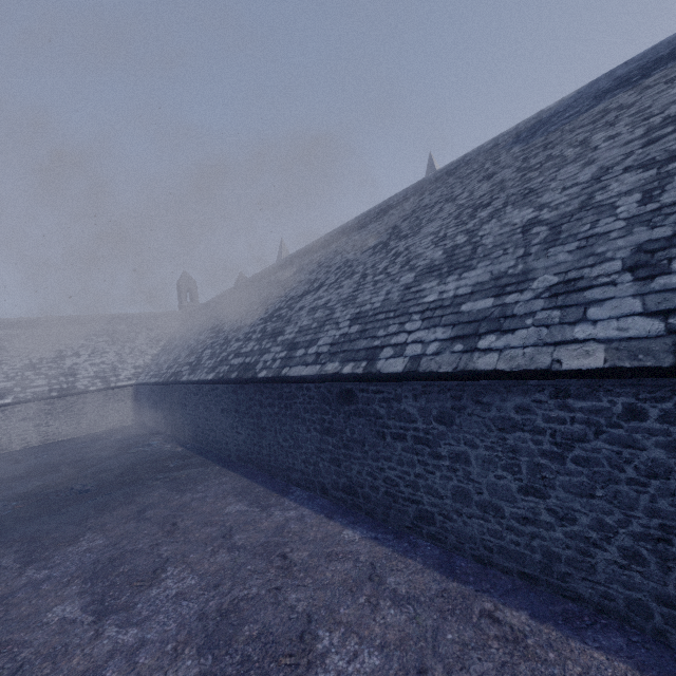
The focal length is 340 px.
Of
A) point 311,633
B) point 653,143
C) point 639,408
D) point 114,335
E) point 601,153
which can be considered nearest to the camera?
point 639,408

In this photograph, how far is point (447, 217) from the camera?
8.60 metres

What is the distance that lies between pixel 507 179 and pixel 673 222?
14.5 feet

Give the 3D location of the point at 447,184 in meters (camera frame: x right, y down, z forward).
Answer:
(3.46, -4.86, 10.69)

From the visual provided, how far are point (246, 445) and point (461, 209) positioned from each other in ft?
30.5

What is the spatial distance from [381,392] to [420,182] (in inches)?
373

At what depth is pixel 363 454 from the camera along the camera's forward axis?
21.8 feet

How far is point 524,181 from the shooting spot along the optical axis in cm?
719

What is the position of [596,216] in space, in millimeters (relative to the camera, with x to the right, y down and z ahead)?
(3847, -1817, 5035)

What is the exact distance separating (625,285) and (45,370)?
99.3ft

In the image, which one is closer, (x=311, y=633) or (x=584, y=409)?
(x=584, y=409)

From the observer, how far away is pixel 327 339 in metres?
8.22

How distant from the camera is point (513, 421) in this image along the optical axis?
173 inches

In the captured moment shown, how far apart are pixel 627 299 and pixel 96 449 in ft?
70.3

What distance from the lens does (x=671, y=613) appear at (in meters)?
3.38

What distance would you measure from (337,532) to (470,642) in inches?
118

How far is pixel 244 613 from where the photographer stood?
4656 mm

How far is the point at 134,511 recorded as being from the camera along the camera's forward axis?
8656 millimetres

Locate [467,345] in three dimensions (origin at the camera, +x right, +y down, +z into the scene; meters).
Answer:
(1.89, 0.12, 4.95)

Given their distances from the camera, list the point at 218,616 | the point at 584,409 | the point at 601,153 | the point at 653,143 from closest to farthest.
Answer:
the point at 584,409 < the point at 218,616 < the point at 653,143 < the point at 601,153

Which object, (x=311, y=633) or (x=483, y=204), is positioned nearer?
(x=311, y=633)

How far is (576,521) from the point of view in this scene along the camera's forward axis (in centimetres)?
395

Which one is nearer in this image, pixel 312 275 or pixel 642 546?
pixel 642 546
